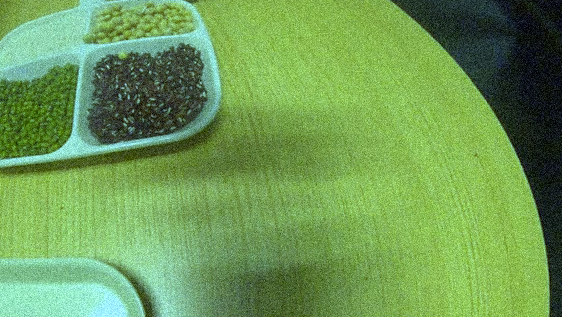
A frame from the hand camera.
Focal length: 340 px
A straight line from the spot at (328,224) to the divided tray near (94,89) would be 0.149m long.
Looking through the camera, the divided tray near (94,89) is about 0.163m away.
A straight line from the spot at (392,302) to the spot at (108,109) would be 0.183m long.
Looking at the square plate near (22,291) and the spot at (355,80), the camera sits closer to the square plate near (22,291).
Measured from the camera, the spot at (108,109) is 0.155m away.
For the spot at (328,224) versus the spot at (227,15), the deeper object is the spot at (227,15).
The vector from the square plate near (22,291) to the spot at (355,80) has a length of 0.246m.
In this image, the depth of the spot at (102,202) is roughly 0.139m.
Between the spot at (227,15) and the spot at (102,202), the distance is 0.189m.
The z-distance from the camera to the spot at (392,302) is 0.146m.
